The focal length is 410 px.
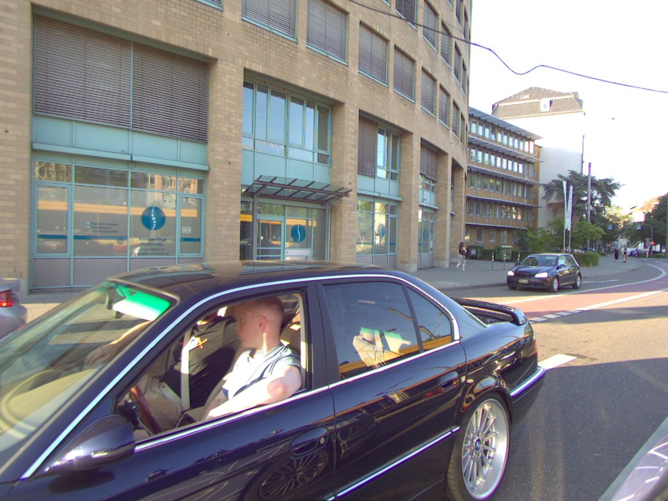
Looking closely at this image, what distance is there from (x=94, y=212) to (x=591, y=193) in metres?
54.0

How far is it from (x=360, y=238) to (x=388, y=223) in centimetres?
251

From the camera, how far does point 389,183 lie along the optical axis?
20382 mm

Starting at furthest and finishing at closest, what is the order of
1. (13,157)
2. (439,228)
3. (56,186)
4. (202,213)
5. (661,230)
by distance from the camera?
(661,230) > (439,228) > (202,213) > (56,186) > (13,157)

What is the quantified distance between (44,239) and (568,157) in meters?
65.7

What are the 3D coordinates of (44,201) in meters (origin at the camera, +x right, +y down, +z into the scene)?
(-7.56, -1.23, 10.76)

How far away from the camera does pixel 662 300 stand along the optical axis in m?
12.7

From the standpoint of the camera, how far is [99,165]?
11418 millimetres

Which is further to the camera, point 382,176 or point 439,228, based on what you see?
point 439,228

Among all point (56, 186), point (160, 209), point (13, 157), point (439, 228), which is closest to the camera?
point (13, 157)

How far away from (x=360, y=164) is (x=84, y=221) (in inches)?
435

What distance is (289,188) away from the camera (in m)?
15.4

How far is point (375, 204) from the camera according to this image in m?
22.3

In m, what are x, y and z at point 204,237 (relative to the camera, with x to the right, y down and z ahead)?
(-4.18, -0.40, 13.35)

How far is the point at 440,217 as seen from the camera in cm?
2560

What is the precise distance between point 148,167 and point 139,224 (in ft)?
5.40

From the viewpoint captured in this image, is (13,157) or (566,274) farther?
(566,274)

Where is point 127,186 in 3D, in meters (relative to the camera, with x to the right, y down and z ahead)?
(-7.28, -2.18, 14.55)

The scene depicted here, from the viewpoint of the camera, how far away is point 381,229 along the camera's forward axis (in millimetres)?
19927

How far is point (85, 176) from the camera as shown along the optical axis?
13.8 meters

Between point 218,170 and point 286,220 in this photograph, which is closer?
point 218,170

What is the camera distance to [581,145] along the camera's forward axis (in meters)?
59.4

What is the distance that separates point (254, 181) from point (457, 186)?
20913 millimetres
